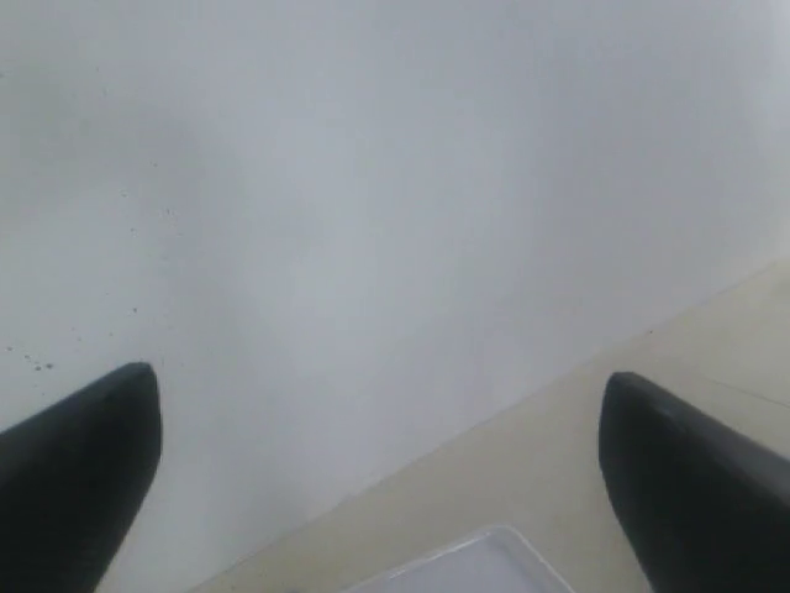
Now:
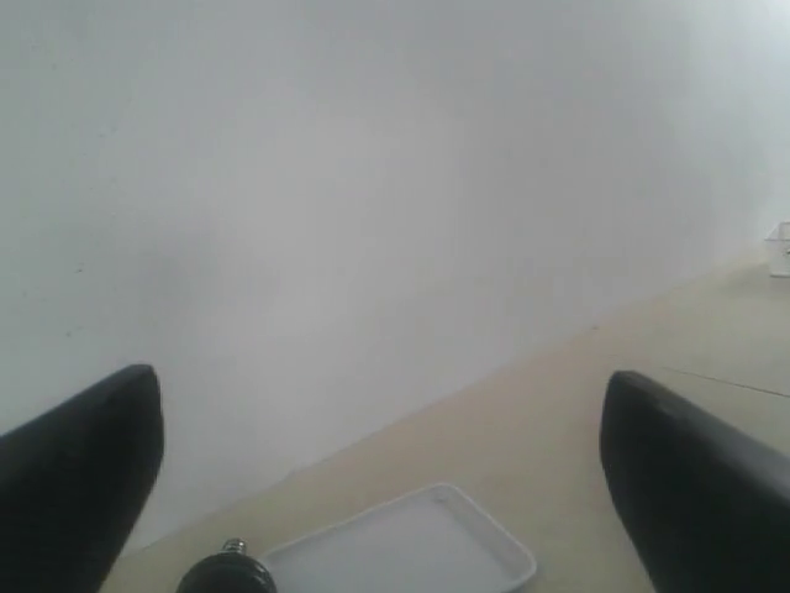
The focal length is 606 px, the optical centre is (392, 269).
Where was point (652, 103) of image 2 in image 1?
[724, 88]
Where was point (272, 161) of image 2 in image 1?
[325, 184]
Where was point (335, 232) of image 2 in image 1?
[389, 253]
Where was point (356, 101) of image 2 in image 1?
[411, 114]
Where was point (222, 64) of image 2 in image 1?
[273, 85]
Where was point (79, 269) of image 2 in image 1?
[134, 312]
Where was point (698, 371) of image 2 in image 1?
[769, 388]
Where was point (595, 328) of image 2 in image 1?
[654, 330]
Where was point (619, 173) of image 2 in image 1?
[685, 167]
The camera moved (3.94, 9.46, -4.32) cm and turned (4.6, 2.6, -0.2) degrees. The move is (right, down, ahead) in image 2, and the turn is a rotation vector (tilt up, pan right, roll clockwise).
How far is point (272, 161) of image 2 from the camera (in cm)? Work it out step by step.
Match in image 1: (325, 184)
Lens distortion: small
Without the rotation = (325, 184) rotated by (-4.6, -2.6, 0.2) degrees = (298, 233)
Disparity in y = 233 − 161 = 72 px
Pixels from centre = 233 − 269 = -36 px
Depth = (focal length × move down − pixels from centre × move ahead) ÷ disparity = (606 × 9.46 − (-36) × (-4.32)) ÷ 72 = (5732.76 − 155.52) ÷ 72 = 5577.24 ÷ 72 = 77.5 cm
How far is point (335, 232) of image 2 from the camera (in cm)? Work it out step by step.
Match in image 1: (389, 253)
Lens distortion: small
Without the rotation = (389, 253) rotated by (-4.6, -2.6, 0.2) degrees = (361, 302)
Disparity in y = 302 − 232 = 70 px
Pixels from centre = 302 − 269 = 33 px
Depth = (focal length × move down − pixels from centre × move ahead) ÷ disparity = (606 × 9.46 − 33 × (-4.32)) ÷ 70 = (5732.76 − (-142.56)) ÷ 70 = 5875.32 ÷ 70 = 83.9 cm
